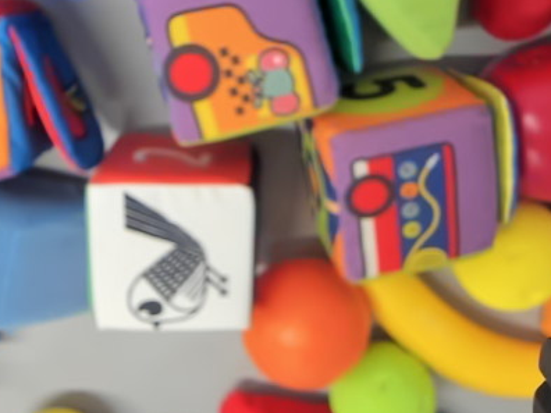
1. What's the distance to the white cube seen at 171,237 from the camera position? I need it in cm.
33.5 centimeters from the camera.
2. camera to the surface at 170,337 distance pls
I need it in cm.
Roughly 44.4 centimeters.
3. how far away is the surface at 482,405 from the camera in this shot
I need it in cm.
It's about 46.6 centimeters away.
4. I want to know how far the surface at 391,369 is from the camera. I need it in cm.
40.3 centimeters from the camera.
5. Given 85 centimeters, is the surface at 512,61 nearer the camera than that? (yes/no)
yes
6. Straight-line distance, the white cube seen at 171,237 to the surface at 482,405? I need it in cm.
Roughly 25.1 centimeters in a straight line.
